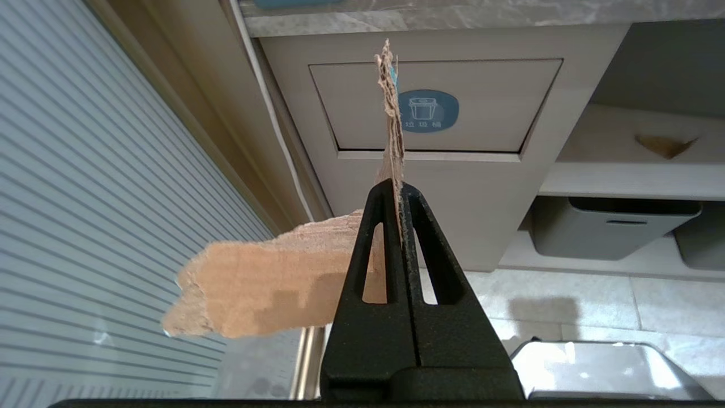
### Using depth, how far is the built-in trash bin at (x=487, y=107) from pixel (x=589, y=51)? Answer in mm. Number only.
133

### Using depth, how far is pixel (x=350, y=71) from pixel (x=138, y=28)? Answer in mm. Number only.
228

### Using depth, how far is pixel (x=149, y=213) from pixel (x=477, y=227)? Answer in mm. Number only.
646

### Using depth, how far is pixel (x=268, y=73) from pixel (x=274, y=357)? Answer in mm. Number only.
587

